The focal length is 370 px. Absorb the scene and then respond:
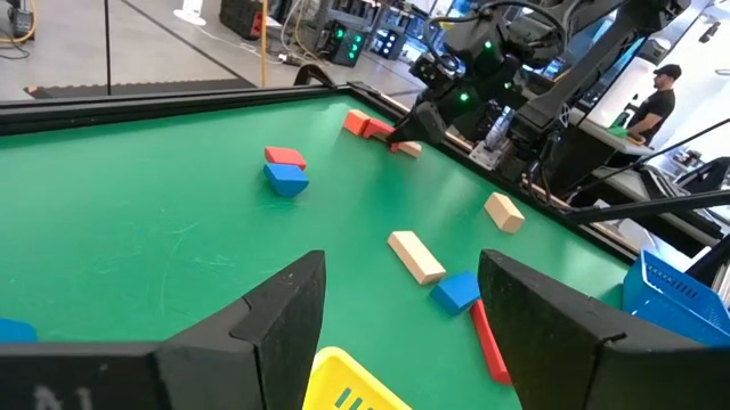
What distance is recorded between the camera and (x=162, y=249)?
258 millimetres

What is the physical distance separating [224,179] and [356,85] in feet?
1.619

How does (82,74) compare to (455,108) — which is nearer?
(455,108)

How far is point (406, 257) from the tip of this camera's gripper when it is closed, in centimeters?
26.0

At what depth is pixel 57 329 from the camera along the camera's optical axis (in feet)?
0.620

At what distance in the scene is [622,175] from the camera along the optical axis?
104.3 centimetres

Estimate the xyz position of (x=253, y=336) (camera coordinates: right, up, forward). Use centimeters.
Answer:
(-1.9, -2.1, 6.1)

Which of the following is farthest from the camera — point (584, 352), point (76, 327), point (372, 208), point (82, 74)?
point (82, 74)

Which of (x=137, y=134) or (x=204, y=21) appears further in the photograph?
(x=204, y=21)

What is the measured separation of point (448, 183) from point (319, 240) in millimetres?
317

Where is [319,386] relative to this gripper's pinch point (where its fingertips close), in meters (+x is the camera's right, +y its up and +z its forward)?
(-0.035, -0.073, 0.080)

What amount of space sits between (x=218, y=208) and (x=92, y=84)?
2.154 metres

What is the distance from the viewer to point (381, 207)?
44.2 cm

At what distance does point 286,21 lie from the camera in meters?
3.862

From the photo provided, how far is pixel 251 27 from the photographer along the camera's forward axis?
355.6 centimetres

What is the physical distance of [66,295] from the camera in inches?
8.02

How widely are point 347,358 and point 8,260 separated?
0.197 m

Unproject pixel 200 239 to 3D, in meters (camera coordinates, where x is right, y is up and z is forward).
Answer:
(-0.128, -0.024, 0.281)

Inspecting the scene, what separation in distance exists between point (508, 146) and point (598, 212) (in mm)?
200

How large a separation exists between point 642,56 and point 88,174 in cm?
136.4

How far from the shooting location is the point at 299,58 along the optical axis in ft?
12.645

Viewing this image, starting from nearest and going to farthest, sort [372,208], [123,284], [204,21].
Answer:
1. [123,284]
2. [372,208]
3. [204,21]

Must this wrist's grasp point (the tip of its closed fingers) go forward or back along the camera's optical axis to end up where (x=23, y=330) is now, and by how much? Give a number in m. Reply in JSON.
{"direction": "forward", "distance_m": 0.061}

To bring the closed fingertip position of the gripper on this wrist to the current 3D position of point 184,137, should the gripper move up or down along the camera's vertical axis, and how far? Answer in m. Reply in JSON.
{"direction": "up", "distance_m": 0.094}

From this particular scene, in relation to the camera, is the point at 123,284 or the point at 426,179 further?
the point at 426,179

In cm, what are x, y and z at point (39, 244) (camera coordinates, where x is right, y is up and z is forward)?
(-19.8, -2.2, 22.0)

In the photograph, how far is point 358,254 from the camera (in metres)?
0.351
